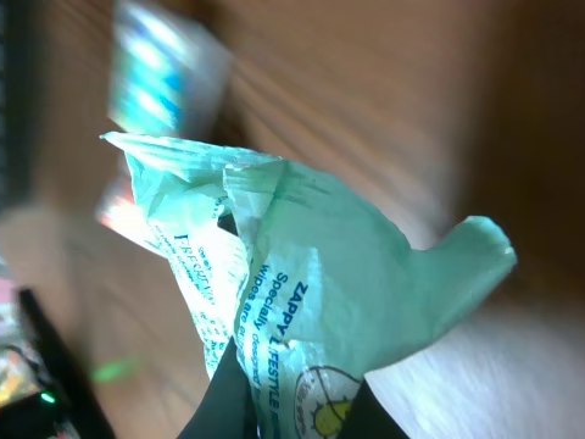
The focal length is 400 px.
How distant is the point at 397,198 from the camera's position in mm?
161

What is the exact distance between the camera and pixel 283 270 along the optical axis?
0.243ft

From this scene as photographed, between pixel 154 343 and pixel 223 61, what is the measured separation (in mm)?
235

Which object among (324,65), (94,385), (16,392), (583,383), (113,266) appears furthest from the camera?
(16,392)

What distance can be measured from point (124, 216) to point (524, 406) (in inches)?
8.23

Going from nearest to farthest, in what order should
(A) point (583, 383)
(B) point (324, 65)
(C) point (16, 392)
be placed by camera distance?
1. (A) point (583, 383)
2. (B) point (324, 65)
3. (C) point (16, 392)

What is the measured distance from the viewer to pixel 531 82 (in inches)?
4.93

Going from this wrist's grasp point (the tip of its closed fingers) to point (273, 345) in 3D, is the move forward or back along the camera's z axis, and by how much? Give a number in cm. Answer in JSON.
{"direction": "back", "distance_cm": 2.5}

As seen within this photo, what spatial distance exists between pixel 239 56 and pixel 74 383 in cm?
47.1

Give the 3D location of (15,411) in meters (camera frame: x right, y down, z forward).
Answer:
(-0.332, 0.230, 0.453)

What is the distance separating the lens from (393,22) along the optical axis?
0.150m

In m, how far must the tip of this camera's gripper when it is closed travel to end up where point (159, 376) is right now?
0.277

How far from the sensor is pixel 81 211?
0.390 metres

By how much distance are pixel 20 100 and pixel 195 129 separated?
0.309 meters

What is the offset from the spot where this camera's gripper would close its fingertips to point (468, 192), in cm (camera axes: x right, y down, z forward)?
(6.7, -4.4, 4.8)

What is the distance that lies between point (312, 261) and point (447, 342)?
0.108 metres

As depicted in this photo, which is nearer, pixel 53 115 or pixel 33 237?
pixel 53 115

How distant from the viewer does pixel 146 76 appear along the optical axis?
8.25 inches

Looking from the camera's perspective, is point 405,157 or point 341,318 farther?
point 405,157

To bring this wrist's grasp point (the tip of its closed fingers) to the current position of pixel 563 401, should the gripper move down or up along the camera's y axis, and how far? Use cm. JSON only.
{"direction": "down", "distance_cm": 2.6}

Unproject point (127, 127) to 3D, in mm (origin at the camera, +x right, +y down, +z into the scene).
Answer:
(-102, -57, 238)

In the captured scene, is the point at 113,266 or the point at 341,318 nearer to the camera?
the point at 341,318

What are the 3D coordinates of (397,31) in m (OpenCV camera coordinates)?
(0.039, -0.071, 0.150)

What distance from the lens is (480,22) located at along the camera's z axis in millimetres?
131

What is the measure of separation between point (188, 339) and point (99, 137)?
19.0 cm

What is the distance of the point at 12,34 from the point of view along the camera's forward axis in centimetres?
37.3

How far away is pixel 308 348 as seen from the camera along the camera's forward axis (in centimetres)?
6.8
